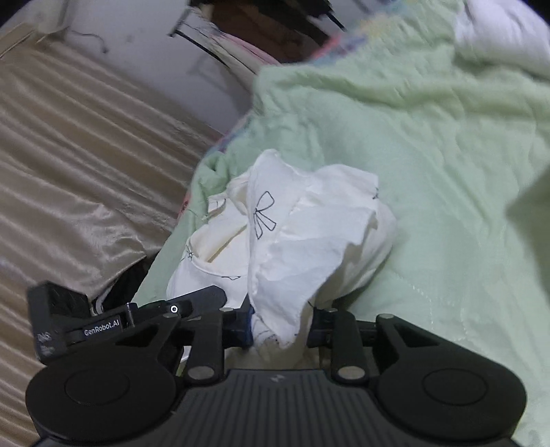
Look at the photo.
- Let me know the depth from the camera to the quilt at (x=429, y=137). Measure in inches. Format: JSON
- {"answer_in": 9.0}
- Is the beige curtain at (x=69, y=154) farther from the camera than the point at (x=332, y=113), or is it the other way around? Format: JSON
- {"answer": "beige curtain at (x=69, y=154)"}
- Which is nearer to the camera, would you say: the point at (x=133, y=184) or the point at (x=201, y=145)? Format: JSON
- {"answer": "point at (x=133, y=184)"}
